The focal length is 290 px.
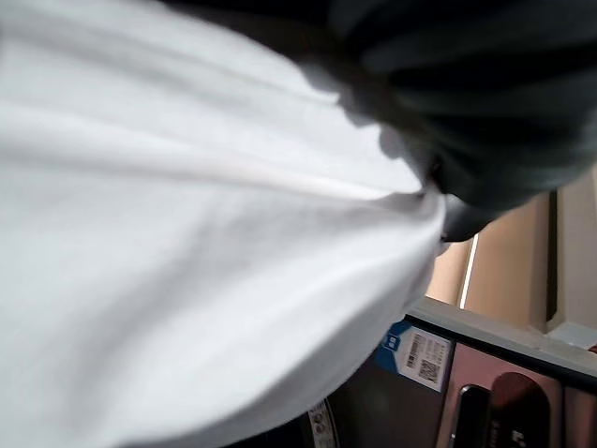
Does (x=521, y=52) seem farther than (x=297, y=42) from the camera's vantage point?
No

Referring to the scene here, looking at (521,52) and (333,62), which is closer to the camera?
(521,52)

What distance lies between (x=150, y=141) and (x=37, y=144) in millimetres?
20

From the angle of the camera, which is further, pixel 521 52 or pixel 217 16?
pixel 217 16

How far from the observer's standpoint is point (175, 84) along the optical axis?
0.238 feet

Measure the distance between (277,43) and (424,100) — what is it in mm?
38

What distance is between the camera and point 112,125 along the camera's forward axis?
0.064 metres

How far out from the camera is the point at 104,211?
61 mm

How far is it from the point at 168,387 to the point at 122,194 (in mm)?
41

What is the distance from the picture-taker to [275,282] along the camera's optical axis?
6.7 cm

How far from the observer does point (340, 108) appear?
3.04 inches

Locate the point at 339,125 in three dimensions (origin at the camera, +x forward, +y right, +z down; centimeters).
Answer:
(7.7, 1.1, -2.5)

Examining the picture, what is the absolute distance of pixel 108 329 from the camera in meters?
0.057

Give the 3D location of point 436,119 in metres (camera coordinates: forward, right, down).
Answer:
(0.070, 0.033, -0.025)

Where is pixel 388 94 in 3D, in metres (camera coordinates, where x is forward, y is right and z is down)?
(0.077, 0.023, -0.033)

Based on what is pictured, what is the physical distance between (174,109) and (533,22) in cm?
6.9

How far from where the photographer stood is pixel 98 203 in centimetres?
6.1

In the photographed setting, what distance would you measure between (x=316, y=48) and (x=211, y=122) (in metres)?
0.032

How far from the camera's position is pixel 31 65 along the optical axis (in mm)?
66

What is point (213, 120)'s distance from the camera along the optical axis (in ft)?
0.229
